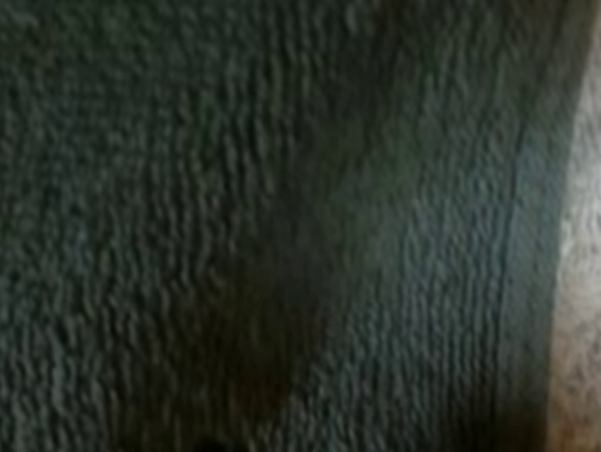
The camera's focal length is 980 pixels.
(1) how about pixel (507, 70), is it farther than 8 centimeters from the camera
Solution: yes
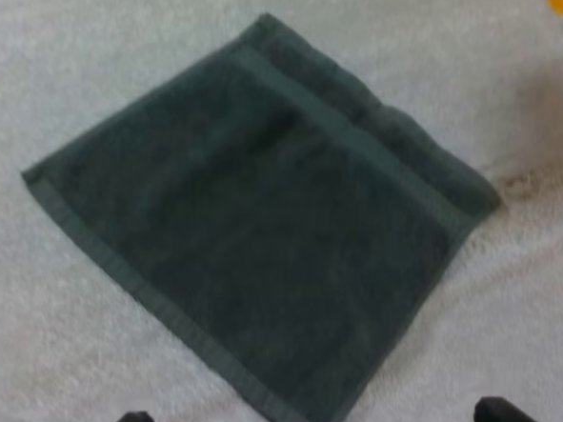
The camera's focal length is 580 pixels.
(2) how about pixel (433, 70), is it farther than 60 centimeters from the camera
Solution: no
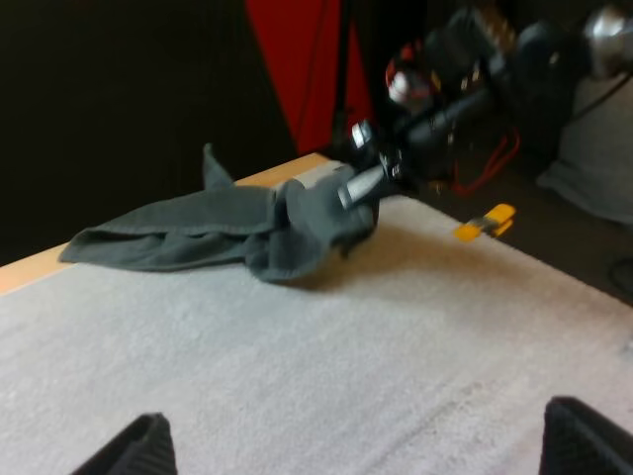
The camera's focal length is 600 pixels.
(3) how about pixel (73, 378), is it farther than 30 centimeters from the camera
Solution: yes
